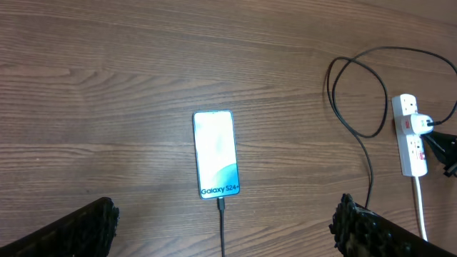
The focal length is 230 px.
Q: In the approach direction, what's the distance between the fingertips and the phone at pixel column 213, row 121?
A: That'd be 32.4cm.
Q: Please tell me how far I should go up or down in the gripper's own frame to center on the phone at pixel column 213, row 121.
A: The gripper should go 10.6cm down.
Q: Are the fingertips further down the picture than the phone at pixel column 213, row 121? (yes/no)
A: Yes.
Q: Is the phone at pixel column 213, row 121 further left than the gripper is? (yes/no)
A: Yes
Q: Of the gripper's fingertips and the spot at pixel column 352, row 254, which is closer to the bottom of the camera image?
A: The spot at pixel column 352, row 254 is nearer the bottom of the camera image than the gripper's fingertips.
